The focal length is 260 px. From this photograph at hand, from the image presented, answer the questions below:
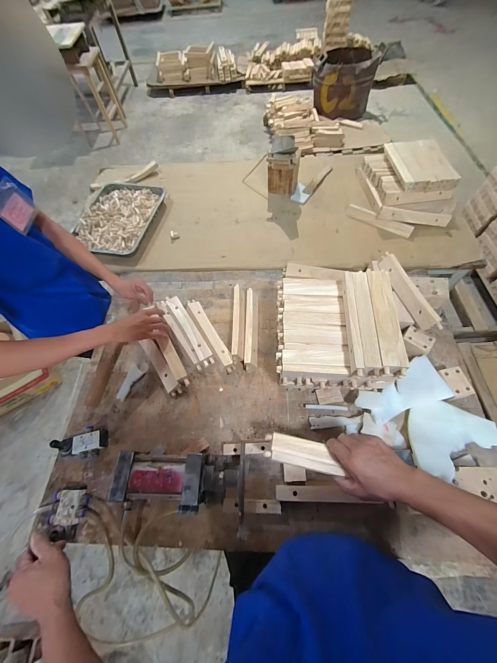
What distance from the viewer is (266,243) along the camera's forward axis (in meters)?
0.968

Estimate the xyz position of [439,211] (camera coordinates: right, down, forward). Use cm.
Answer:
(73.7, -46.5, 98.7)

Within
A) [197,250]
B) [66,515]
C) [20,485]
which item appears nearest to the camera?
[66,515]

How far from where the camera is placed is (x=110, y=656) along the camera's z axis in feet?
3.625

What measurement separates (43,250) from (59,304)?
14.3 centimetres

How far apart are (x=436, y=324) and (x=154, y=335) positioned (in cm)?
74.6

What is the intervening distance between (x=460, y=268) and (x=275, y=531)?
3.282 ft

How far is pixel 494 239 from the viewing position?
1.642 metres

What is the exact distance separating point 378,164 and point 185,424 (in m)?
1.218

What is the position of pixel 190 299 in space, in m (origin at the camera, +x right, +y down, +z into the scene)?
(-0.193, -0.106, 0.857)

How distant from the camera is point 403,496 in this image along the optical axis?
411 millimetres

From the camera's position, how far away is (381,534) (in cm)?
54.4

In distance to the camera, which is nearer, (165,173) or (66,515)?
(66,515)

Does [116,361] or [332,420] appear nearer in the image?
[332,420]

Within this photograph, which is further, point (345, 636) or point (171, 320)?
point (171, 320)

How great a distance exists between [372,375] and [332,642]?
0.410 meters

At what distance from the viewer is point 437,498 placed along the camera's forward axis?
0.388 metres

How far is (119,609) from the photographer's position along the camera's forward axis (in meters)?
1.178

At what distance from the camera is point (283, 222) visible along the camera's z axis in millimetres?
1012

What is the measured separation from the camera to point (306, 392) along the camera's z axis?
701 millimetres

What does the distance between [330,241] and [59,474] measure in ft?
3.540

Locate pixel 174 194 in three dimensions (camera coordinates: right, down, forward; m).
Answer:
(-0.327, -0.600, 1.135)

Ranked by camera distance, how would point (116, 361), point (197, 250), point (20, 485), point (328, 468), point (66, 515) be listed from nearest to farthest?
1. point (328, 468)
2. point (66, 515)
3. point (116, 361)
4. point (197, 250)
5. point (20, 485)
